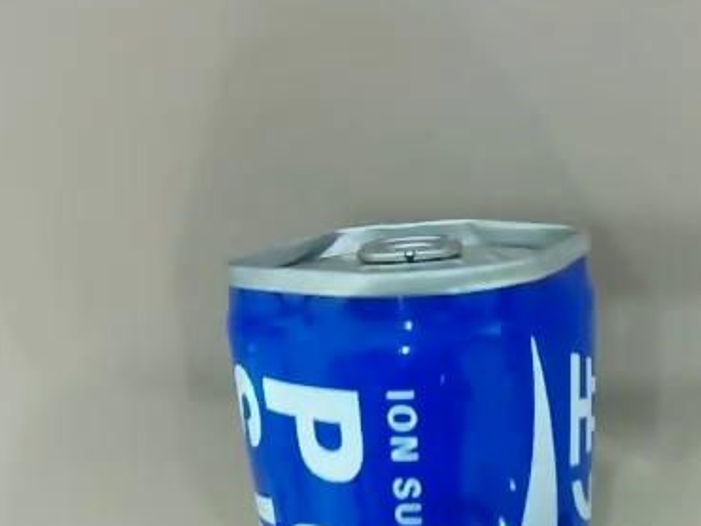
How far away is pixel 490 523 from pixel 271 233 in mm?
92

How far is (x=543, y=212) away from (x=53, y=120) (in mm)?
119

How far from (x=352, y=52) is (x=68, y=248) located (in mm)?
85

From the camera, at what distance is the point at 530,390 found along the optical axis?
76 millimetres

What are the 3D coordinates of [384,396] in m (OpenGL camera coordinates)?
(0.004, -0.014, -0.074)

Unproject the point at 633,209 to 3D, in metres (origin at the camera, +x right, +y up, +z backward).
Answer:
(0.059, 0.012, -0.135)

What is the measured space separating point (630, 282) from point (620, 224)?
0.013m

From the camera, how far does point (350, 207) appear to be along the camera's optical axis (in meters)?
0.148

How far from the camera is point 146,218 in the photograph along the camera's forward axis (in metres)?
0.159

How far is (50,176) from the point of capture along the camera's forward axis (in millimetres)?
163

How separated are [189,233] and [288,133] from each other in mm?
33

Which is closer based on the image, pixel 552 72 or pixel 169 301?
pixel 552 72

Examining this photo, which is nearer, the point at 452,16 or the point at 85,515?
the point at 452,16

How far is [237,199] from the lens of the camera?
153mm

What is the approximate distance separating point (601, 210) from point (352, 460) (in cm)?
8.6

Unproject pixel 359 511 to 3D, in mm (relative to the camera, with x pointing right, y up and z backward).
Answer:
(1, -29, -77)

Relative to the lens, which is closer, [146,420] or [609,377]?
[609,377]

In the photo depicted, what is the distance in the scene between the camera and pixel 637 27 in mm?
128

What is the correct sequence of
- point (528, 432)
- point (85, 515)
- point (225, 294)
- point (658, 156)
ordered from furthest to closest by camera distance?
point (85, 515)
point (225, 294)
point (658, 156)
point (528, 432)

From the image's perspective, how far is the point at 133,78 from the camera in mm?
154

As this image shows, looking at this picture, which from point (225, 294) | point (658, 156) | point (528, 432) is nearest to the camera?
point (528, 432)

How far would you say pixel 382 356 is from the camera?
0.240ft

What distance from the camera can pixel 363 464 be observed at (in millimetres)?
76
